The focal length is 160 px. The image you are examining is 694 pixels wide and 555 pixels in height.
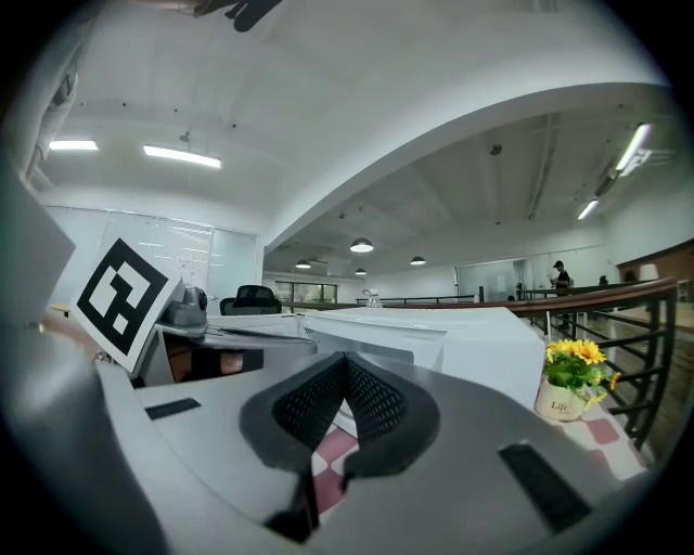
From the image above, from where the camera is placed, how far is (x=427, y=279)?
507.2cm

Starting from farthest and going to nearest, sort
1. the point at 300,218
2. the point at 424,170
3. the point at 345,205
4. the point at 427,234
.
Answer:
the point at 427,234
the point at 345,205
the point at 424,170
the point at 300,218

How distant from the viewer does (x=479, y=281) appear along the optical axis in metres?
4.355

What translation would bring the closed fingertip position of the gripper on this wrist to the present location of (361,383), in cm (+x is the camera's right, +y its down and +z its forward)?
(1.5, 0.9, -2.1)

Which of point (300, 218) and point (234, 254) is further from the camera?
point (234, 254)

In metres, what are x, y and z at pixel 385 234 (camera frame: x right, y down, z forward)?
(1.204, -1.378, 5.204)

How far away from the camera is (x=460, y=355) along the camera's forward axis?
0.133 meters

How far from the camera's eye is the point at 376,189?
3191 mm

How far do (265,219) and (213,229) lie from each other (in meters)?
1.082

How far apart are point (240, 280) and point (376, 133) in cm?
320.5

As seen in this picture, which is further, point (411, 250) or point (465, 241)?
point (411, 250)

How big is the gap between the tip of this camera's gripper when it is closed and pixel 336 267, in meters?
6.060

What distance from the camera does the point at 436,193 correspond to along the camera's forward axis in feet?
10.489

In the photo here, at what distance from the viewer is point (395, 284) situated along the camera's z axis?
581.1 cm

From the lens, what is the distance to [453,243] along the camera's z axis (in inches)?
182.05

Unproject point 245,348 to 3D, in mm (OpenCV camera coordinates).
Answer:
(-72, 50, 98)

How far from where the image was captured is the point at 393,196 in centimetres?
342.7

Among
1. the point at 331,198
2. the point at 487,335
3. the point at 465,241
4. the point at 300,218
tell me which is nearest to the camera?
the point at 487,335

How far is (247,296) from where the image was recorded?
115.8 cm

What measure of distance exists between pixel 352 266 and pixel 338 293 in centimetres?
122.8

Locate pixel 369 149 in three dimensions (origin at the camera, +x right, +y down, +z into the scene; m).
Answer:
(0.188, -1.176, 1.278)

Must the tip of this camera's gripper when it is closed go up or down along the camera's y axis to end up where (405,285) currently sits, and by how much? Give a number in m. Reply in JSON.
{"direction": "down", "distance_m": 0.262}

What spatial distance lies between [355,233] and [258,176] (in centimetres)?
310.7

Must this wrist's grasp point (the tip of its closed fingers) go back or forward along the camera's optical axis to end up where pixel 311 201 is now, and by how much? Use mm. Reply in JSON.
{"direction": "forward", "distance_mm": 1868}

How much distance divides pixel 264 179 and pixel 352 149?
2.577 metres

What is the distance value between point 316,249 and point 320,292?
5.131 feet

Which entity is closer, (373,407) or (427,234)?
(373,407)
